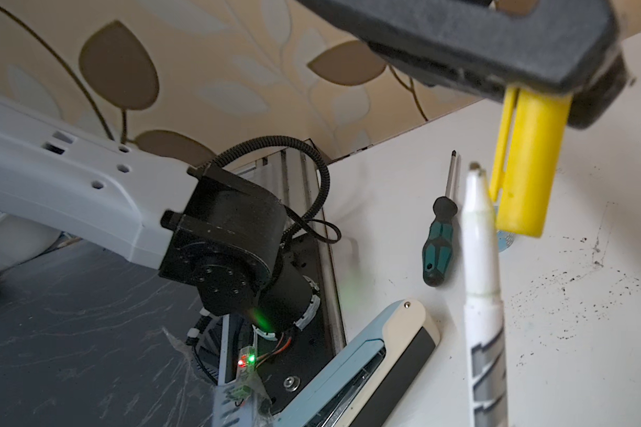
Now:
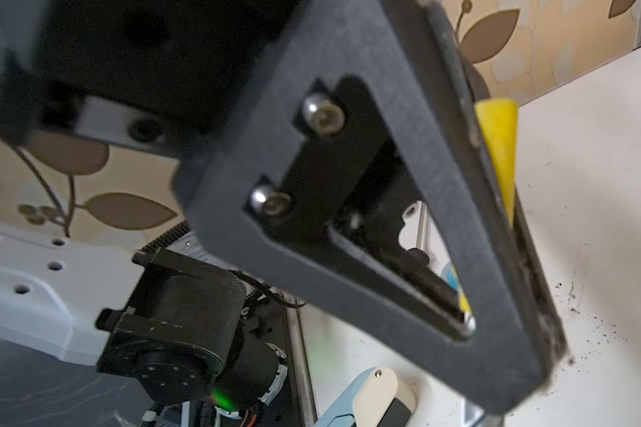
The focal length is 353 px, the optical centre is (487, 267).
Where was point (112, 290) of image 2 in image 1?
[171, 196]
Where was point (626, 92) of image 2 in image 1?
out of view
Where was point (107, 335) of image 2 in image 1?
[170, 234]
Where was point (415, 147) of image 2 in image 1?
moved
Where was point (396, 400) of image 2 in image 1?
[423, 329]
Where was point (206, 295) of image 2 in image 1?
[253, 213]
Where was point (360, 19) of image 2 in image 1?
out of view
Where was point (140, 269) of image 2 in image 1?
[194, 181]
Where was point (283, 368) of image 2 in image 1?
[316, 298]
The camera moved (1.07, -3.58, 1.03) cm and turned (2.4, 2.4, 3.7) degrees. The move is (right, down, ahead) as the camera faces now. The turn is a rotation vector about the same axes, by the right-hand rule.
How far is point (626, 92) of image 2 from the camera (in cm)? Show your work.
Match in image 1: out of view, so can't triangulate
Depth ~ 55.6 cm
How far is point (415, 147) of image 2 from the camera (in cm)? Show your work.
Match in image 1: it moved, so can't triangulate
Depth ~ 6.2 cm
